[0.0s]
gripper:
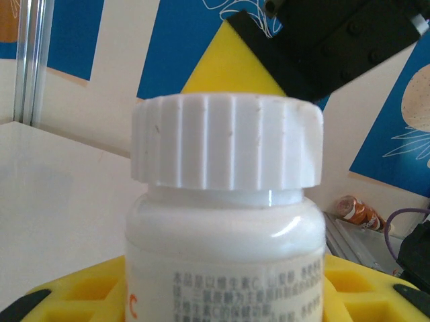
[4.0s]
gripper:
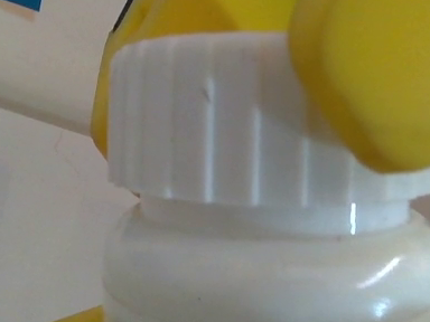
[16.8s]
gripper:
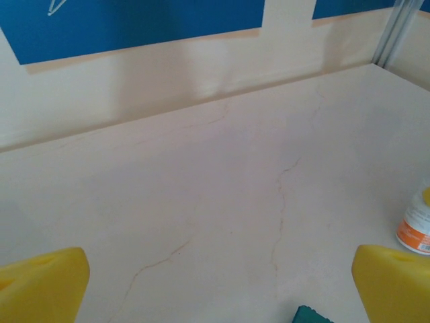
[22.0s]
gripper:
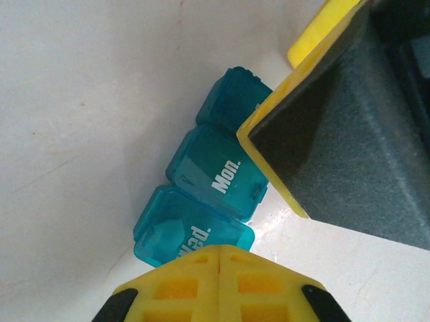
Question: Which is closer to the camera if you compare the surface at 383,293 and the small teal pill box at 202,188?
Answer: The small teal pill box at 202,188

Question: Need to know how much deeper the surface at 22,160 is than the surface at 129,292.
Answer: Roughly 3.9 centimetres

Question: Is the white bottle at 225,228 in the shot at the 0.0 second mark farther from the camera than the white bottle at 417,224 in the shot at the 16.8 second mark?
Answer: Nope

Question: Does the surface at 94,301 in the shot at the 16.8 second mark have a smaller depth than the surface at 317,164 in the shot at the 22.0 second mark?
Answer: Nope

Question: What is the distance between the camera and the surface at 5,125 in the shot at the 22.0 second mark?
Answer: Roughly 9.8 centimetres

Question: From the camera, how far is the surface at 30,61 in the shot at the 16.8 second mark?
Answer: Roughly 39.5 centimetres

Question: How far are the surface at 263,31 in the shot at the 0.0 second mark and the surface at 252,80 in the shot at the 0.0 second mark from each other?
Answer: Roughly 3.0 centimetres

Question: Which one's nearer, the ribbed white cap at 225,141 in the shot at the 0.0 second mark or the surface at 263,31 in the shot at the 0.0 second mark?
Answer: The ribbed white cap at 225,141 in the shot at the 0.0 second mark

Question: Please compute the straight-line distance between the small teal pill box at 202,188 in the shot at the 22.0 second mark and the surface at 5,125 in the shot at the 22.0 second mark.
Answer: Roughly 7.8 centimetres

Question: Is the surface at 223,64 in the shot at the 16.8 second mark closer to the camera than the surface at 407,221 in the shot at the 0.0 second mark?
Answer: Yep

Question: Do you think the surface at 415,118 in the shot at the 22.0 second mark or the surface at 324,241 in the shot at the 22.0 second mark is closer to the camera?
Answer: The surface at 415,118 in the shot at the 22.0 second mark

